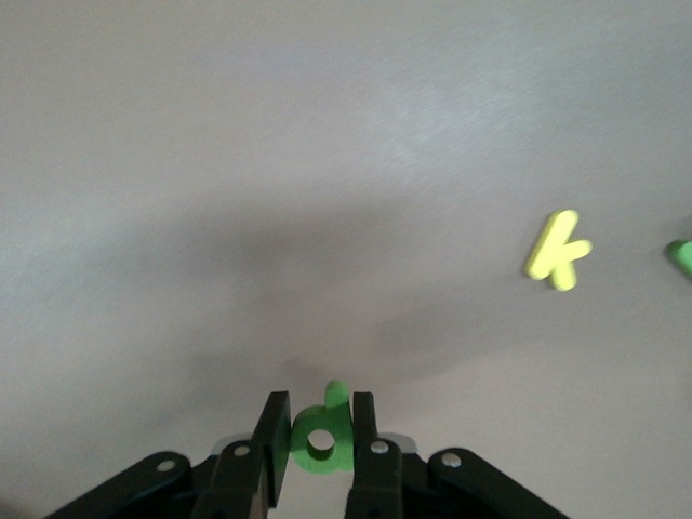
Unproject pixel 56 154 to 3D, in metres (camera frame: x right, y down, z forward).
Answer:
(-0.136, -0.050, 0.193)

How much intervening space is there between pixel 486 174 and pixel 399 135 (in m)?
0.044

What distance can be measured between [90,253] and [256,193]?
0.087 m

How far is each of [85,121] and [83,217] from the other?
0.044 metres

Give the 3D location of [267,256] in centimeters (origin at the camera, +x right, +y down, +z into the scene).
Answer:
(-3.9, -0.2, 20.0)

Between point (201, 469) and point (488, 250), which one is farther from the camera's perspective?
point (488, 250)

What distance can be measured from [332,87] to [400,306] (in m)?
0.106

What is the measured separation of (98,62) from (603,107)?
22.7cm

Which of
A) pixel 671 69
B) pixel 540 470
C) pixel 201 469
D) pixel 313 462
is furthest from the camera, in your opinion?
pixel 540 470

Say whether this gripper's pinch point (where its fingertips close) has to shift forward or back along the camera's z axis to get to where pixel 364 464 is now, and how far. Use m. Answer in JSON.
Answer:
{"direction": "back", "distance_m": 0.055}

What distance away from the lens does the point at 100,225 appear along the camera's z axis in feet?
0.652

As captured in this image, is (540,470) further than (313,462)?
Yes

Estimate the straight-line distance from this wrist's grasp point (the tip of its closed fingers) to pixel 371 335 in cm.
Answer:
5.3

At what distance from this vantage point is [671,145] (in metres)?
0.188

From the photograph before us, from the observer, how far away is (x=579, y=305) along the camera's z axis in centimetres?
20.2

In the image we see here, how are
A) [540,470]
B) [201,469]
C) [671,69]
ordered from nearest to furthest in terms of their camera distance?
[201,469] < [671,69] < [540,470]

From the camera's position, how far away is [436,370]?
209 mm

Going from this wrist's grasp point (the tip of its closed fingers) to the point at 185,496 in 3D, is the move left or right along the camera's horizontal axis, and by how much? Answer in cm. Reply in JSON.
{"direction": "left", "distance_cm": 3.0}

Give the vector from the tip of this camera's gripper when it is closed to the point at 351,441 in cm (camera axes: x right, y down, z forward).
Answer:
(1.2, 0.3, -1.9)

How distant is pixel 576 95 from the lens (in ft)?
0.607

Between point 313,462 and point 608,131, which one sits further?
point 608,131

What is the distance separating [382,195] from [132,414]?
0.560 ft

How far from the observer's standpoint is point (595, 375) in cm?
20.9

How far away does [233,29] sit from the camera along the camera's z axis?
0.598 ft

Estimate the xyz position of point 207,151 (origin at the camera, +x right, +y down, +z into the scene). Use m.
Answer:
(-0.065, -0.050, 0.192)

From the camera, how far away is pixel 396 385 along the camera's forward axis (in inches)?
8.30

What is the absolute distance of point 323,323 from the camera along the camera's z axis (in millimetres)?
206
